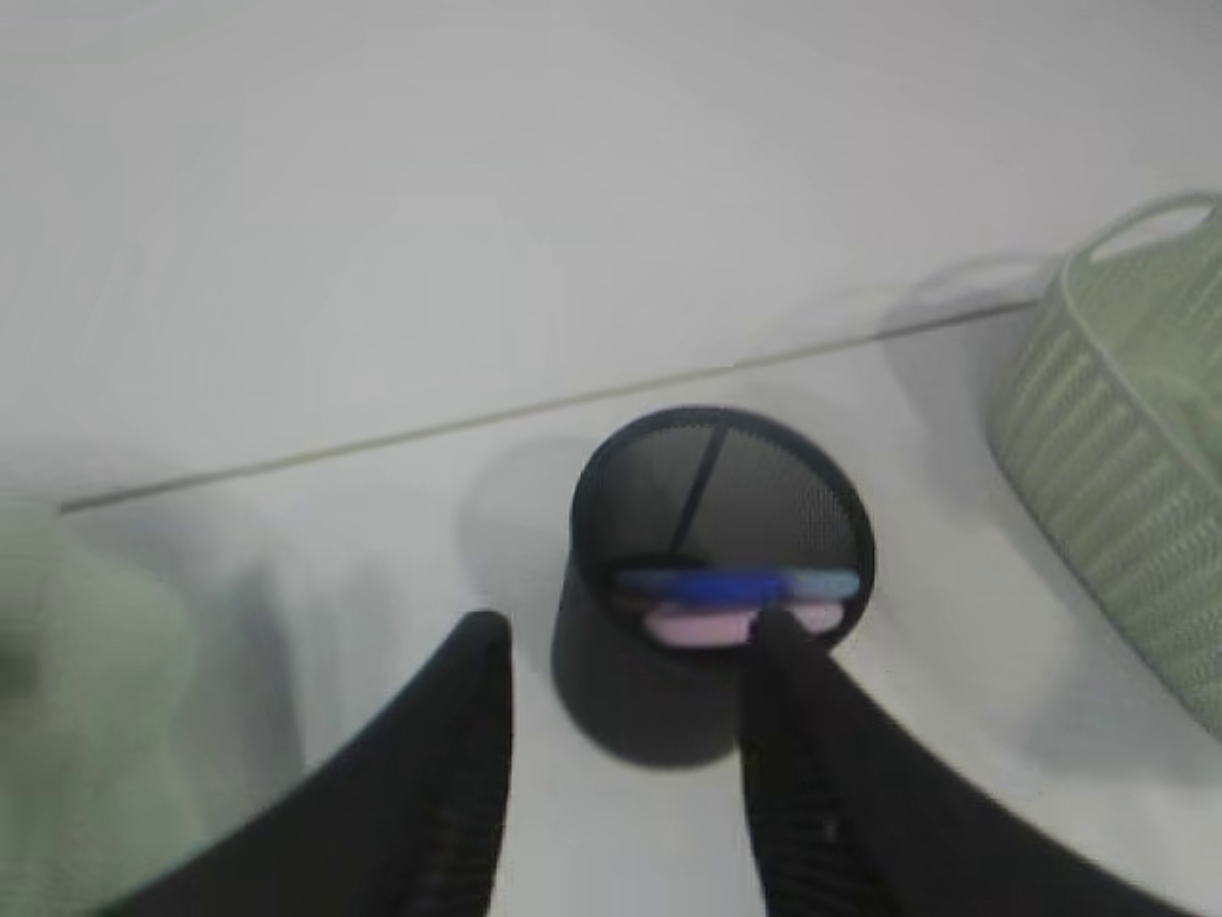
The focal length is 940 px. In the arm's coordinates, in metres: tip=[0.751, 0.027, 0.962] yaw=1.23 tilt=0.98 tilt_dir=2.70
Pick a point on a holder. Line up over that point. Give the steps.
Holder: pixel (724, 554)
Where the gripper would land: (518, 912)
Gap right in the image ≈ 0.058 m
Gap up in the image ≈ 0.101 m
Image right, in the arm's axes = (cos(yaw), sin(yaw)) = (cos(1.23), sin(1.23)) = (0.334, 0.942)
Image up, in the arm's axes = (-sin(yaw), cos(yaw)) = (-0.942, 0.334)
Move = gap right × image right + gap up × image up = 0.058 × (0.334, 0.942) + 0.101 × (-0.942, 0.334) = (-0.076, 0.088) m
Goal = tip + move = (0.751, 0.027) + (-0.076, 0.088) = (0.675, 0.115) m
Length of the move = √((-0.076)² + 0.088²) = 0.116 m
Lined up before moving (within 0.02 m)? 0.116 ≥ 0.02, so no
